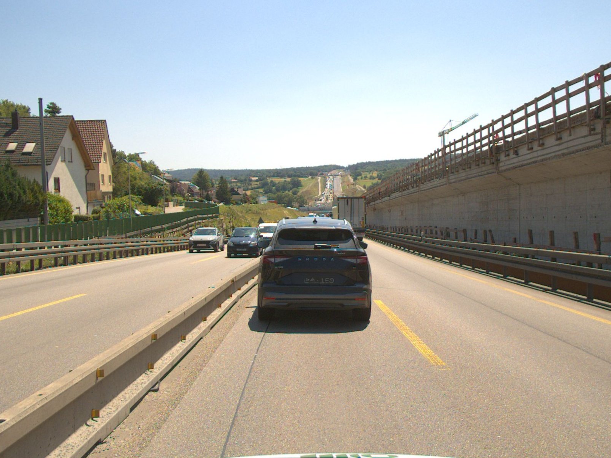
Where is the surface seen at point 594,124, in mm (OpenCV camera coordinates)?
(8776, -3027, 18588)

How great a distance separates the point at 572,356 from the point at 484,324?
2234 mm

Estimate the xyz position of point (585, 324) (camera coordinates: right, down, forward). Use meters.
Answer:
(4.38, 1.43, 9.56)

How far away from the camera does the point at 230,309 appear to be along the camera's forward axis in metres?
11.0

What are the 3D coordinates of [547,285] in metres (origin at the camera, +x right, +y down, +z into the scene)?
(6.79, 1.52, 17.24)

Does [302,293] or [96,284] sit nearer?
[302,293]

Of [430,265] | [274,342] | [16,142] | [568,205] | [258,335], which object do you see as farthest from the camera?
[16,142]

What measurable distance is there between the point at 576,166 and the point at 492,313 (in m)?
12.8

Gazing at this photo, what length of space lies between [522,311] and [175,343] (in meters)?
6.81

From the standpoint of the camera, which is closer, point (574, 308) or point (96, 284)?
point (574, 308)

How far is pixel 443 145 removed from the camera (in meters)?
37.6

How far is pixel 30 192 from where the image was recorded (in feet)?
133

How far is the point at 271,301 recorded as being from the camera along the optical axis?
888 centimetres

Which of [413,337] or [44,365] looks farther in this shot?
[413,337]

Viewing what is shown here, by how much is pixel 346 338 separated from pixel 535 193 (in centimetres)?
2016

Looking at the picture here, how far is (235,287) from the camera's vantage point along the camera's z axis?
12237 millimetres

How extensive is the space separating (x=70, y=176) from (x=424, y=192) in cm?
3437

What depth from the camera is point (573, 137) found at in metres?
20.1

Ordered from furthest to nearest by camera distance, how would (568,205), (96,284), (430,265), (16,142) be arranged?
(16,142)
(430,265)
(568,205)
(96,284)

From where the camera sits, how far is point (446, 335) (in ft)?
28.3

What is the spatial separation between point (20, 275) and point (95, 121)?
63332 millimetres

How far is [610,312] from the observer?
11.0 m

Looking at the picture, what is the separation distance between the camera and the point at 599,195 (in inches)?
809
